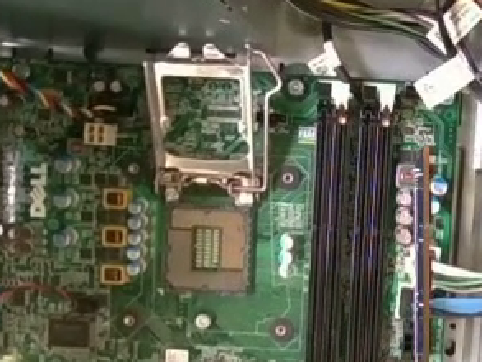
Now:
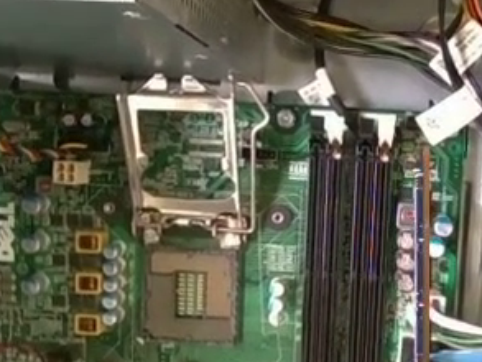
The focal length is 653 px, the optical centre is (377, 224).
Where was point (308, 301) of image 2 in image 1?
[315, 255]
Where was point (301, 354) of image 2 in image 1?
[308, 304]
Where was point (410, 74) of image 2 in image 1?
[409, 47]
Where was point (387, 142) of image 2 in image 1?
[388, 107]
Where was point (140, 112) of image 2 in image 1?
[164, 79]
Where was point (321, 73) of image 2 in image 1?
[328, 46]
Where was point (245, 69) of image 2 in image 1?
[260, 41]
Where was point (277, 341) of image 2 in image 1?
[286, 292]
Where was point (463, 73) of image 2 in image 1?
[456, 43]
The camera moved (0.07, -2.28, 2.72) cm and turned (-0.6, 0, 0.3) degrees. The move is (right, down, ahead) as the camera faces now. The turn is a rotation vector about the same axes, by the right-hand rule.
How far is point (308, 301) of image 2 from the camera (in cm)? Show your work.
Same point in image 1: (315, 255)
Lens distortion: small
With the camera's turn undone = (315, 255) rotated by (0.6, 0, -0.3) degrees = (315, 248)
Disparity in y = 248 − 301 = -53 px
Pixels from centre = 248 − 224 = 24 px
Depth = (focal length × move down − pixels from centre × move ahead) / disparity = (653 × (-2.28) − 24 × 2.72) / (-53) = (-1488.84 − 65.28) / (-53) = -1554.12 / (-53) = 29.3 cm
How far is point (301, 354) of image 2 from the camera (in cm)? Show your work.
Same point in image 1: (308, 304)
Lens distortion: small
With the camera's turn undone = (308, 304) rotated by (0.6, 0, -0.3) degrees = (308, 297)
Disparity in y = 297 − 354 = -57 px
Pixels from centre = 297 − 224 = 73 px
Depth = (focal length × move down − pixels from centre × move ahead) / disparity = (653 × (-2.28) − 73 × 2.72) / (-57) = (-1488.84 − 198.56) / (-57) = -1687.4 / (-57) = 29.6 cm
